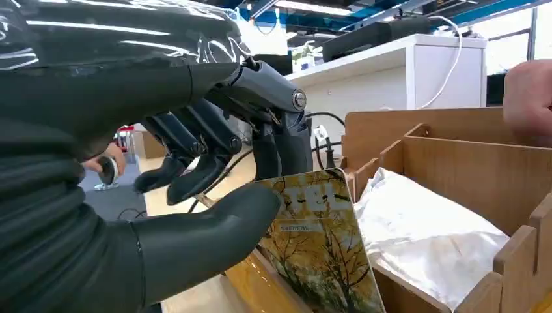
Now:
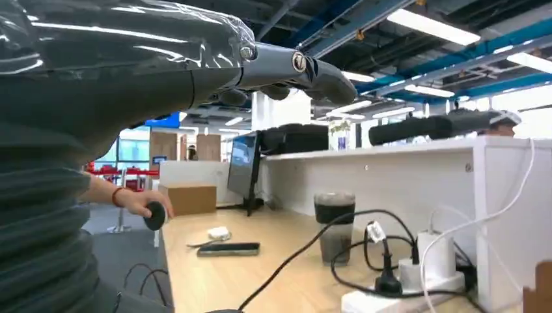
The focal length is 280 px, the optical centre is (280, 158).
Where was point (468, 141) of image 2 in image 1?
[402, 43]
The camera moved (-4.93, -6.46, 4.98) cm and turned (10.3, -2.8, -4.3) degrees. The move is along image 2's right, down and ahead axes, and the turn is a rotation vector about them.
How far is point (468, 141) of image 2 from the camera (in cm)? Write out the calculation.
Match in image 1: (402, 43)
Lens distortion: small
Without the rotation = (402, 43) rotated by (-10.3, 2.8, 4.3) degrees = (418, 106)
Parallax in x = 418 - 468 = -50 px
Pixels from centre = 418 - 280 = 138 px
Depth = (focal length · move right - pixels from centre · move ahead) / parallax = (280 · (-4.93) - 138 · 4.98) / (-50) = (-1380.4 - 687.24) / (-50) = -2067.64 / (-50) = 41.4 cm
